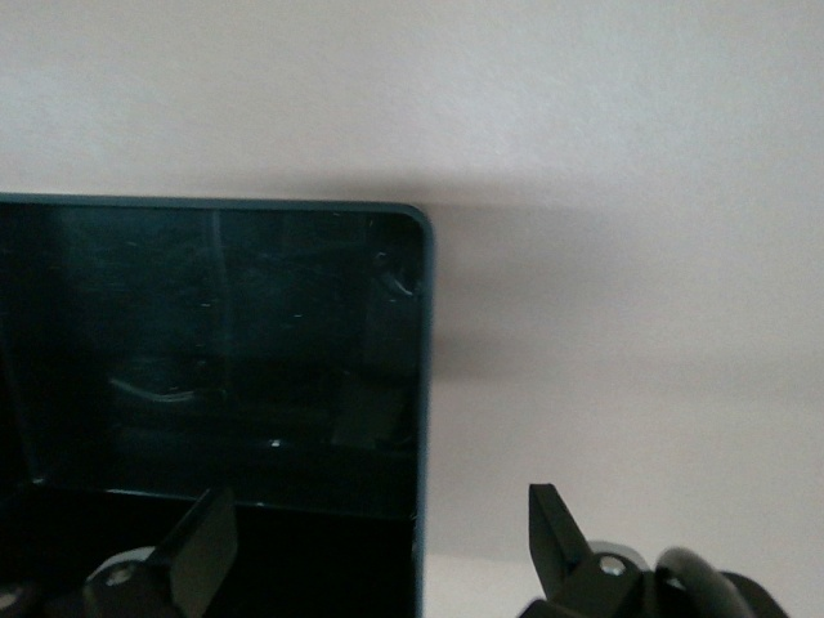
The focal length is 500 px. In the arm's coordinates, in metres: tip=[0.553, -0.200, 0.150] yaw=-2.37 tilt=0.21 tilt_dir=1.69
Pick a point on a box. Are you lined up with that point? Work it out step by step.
Box: pixel (196, 346)
Spot straight below the gripper: (428, 333)
Offset right in the image ~ -0.160 m
Offset up in the image ~ -0.014 m
Image right, in the arm's axes = (cos(yaw), sin(yaw)) = (cos(-2.37), sin(-2.37)) = (-0.717, -0.697)
Image up, in the arm's axes = (-sin(yaw), cos(yaw)) = (0.697, -0.717)
Move = offset right * image right + offset up * image up = -0.160 * (-0.717, -0.697) + (-0.014) * (0.697, -0.717) = (0.105, 0.122) m
Goal = tip + move = (0.553, -0.200) + (0.105, 0.122) = (0.658, -0.078) m
Distance to move = sqrt(0.105**2 + 0.122**2) = 0.161 m
Lined up (within 0.02 m)? 0.161 >= 0.02, so no
